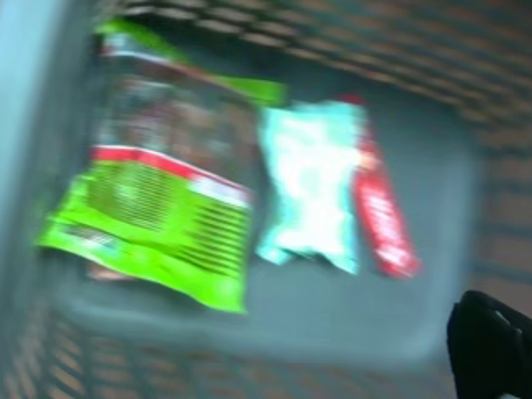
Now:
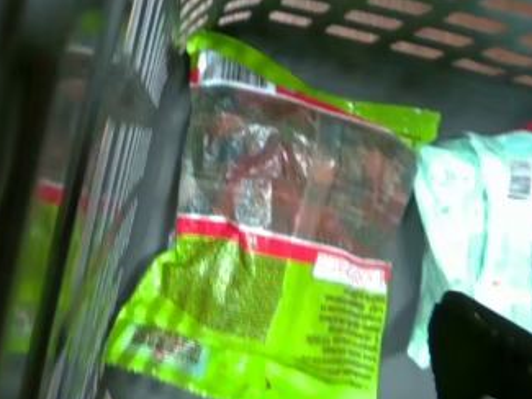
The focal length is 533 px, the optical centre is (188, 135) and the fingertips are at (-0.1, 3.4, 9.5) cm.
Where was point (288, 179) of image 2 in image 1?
[178, 122]
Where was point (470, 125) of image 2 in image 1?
[302, 96]
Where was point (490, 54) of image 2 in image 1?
[308, 42]
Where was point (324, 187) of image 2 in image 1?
[202, 130]
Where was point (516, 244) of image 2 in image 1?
[334, 179]
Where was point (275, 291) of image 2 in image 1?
[167, 199]
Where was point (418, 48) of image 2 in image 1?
[264, 37]
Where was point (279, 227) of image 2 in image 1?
[171, 154]
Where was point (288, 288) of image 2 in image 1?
[177, 197]
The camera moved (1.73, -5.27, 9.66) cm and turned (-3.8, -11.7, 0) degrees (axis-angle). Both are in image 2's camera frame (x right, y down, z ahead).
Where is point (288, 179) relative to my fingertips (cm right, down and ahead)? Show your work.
Same point in image 1: (178, 122)
Lens distortion: small
Corrected for the turn = (178, 122) rotated by (3.8, 11.7, 0) degrees = (288, 86)
Shift in y = 86 - 179 = -93 px
Pixels from centre = 86 - 135 = -49 px
Depth = (focal length * move down - pixels from centre * move ahead) / shift = (533 * (-5.27) - (-49) * 9.66) / (-93) = (-2808.91 - (-473.34)) / (-93) = -2335.57 / (-93) = 25.1 cm
Right of the camera = (x - centre x) * depth / focal length = (288 - 188) * 25.1 / 533 = 4.7 cm
Down from the camera = (y - centre y) * depth / focal length = (179 - 135) * 25.1 / 533 = 2.1 cm
Offset = (right, down, depth) - fingertips = (4.7, 2.1, 25.1) - (-0.1, 3.4, 9.5) = (4.8, -1.3, 15.6) cm
Between the fingers? no
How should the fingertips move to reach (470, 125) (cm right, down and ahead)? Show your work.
Same point in image 1: (302, 96)
Lens distortion: small
Corrected for the turn = (302, 96) rotated by (3.8, 11.7, 0) degrees = (424, 56)
Shift in y = 56 - 125 = -69 px
Pixels from centre = 56 - 135 = -79 px
Depth = (focal length * move down - pixels from centre * move ahead) / shift = (533 * (-5.27) - (-79) * 9.66) / (-69) = (-2808.91 - (-763.14)) / (-69) = -2045.77 / (-69) = 29.6 cm
Right of the camera: about 15.8 cm
Down from the camera: about -0.6 cm
Offset = (right, down, depth) - fingertips = (15.8, -0.6, 29.6) - (-0.1, 3.4, 9.5) = (15.9, -4.0, 20.1) cm
Between the fingers? no
